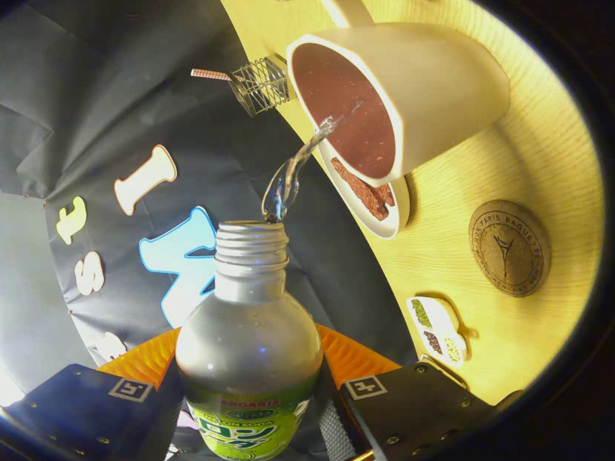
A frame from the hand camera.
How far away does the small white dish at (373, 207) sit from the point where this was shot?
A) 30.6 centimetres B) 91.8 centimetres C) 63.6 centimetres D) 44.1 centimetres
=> A)
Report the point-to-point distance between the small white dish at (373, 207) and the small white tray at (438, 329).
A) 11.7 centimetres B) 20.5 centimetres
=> B)
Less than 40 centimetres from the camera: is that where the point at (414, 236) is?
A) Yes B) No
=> A)
